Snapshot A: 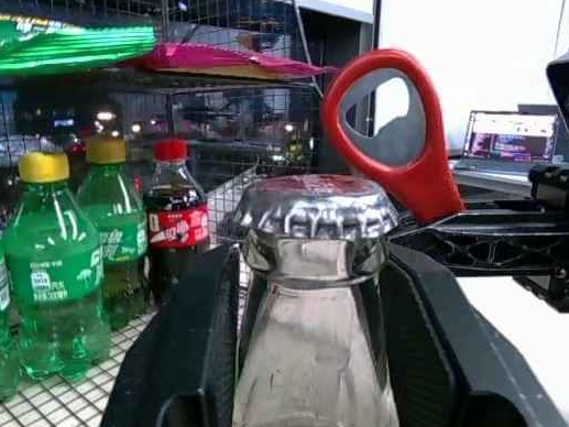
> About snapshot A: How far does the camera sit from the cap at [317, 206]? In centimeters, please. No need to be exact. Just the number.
9
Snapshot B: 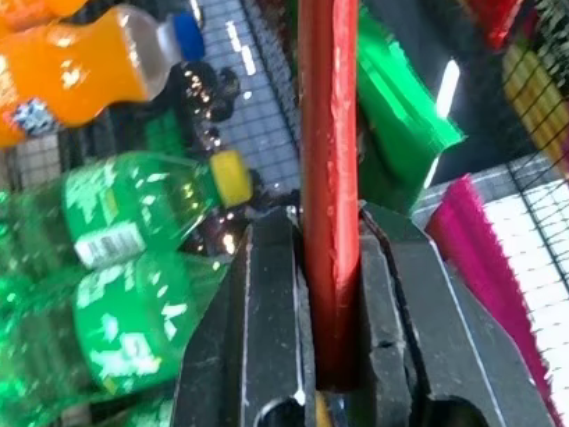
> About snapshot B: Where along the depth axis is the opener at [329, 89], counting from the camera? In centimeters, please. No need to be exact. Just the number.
7
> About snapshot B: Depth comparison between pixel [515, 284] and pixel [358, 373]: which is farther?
pixel [515, 284]
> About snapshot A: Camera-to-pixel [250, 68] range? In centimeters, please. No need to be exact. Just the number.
28
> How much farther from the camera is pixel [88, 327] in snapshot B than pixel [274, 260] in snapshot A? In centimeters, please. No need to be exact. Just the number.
16
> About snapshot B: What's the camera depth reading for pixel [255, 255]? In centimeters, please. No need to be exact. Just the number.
8
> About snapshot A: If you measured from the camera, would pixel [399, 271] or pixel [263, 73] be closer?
pixel [399, 271]
